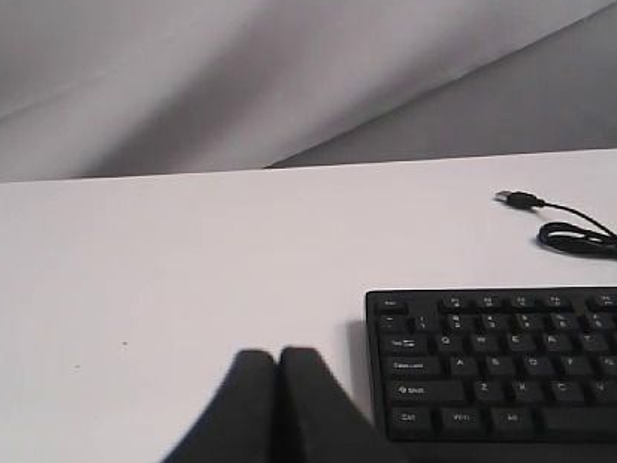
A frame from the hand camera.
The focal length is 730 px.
what depth is the keyboard located at [543, 366] at 375 millimeters.
what depth is the spot at pixel [529, 21] at 786 millimeters.
what depth is the spot at pixel [380, 121] at 838 millimeters.
